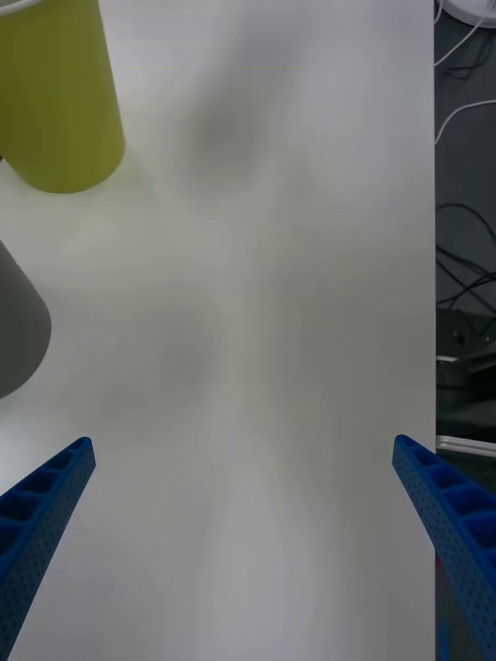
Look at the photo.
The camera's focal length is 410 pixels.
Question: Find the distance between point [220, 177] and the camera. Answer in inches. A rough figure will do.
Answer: The camera is 22 in from point [220, 177].

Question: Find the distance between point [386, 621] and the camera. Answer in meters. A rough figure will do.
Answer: About 0.37 m.

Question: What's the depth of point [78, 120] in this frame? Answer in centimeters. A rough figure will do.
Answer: The depth is 46 cm.

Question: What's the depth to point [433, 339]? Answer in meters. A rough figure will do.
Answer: 0.48 m, roughly.

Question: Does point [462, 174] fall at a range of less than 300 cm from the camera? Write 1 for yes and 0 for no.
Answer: 1

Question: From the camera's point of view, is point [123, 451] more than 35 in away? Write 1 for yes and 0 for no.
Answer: 0

